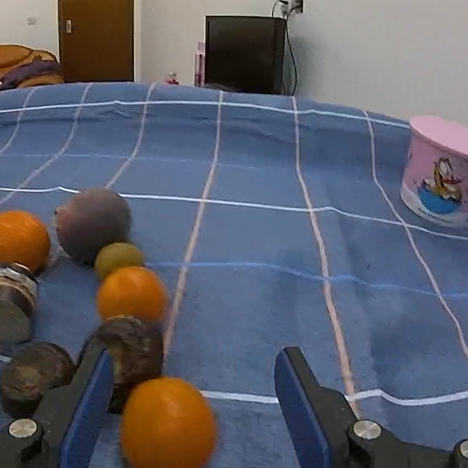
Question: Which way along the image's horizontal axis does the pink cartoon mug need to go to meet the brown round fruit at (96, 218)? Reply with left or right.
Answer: left

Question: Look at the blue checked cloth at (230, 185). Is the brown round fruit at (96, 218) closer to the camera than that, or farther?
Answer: closer

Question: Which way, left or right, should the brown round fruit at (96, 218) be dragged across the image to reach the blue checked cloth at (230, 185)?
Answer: right

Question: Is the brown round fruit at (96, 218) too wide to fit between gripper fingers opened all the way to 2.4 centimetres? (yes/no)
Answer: yes

